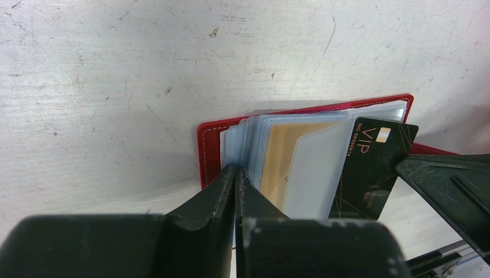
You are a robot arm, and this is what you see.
If the image were wrongly displayed as its mirror image, which way would one look from the black card at pixel x=370, y=168 to find the gold card at pixel x=280, y=153, right or left? right
From the camera's view, the space between the gold card at pixel x=280, y=153 and the black card at pixel x=370, y=168 lies on which side of the black card at pixel x=370, y=168, right or left? left
